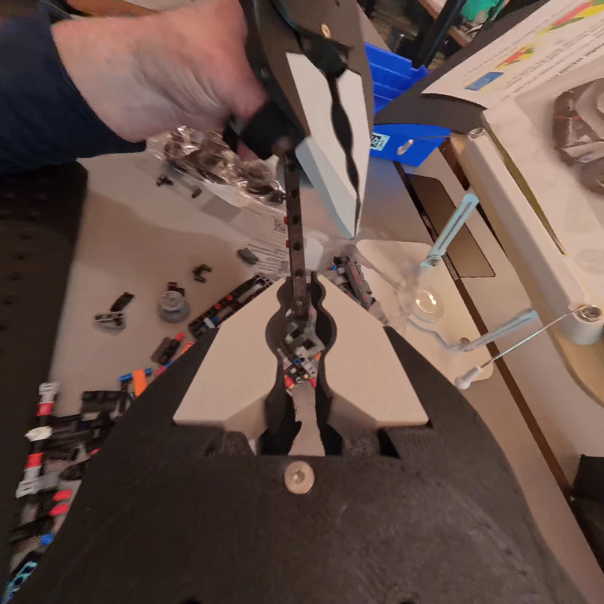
1. From where this photo was taken, how far away is the long black perforated lego beam at <295, 228>?
154 millimetres
2. Can you tell how far the small multicoloured lego sub-assembly at <299, 359> is from the camera?
236 millimetres
3. is the point at <165, 142> closer than 800 millimetres to the camera
True or false?
True
